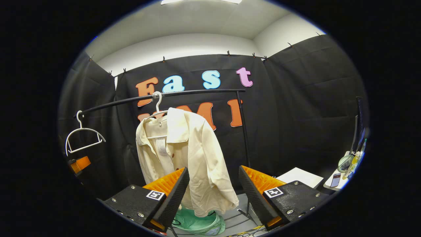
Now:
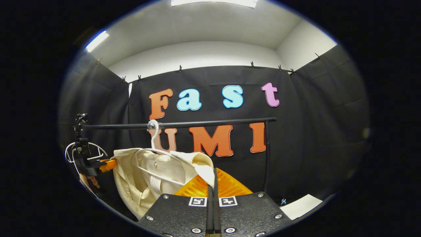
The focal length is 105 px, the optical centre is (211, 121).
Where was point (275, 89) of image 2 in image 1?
[249, 72]
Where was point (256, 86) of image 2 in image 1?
[231, 70]
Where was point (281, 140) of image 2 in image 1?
[257, 115]
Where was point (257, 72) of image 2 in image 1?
[232, 59]
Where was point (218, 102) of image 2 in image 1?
[198, 84]
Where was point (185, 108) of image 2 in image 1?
[170, 91]
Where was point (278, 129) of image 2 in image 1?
[253, 106]
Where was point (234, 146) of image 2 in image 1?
[216, 121]
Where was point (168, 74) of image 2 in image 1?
[153, 64]
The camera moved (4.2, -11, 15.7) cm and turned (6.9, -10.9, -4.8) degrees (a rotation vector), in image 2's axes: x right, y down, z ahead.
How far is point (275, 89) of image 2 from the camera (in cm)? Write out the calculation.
Same point in image 1: (249, 72)
Lens distortion: too large to triangulate
Depth by eye: about 96.8 cm
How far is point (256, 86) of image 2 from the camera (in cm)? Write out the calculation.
Same point in image 1: (231, 70)
Lens distortion: too large to triangulate
Depth by eye: about 98.1 cm
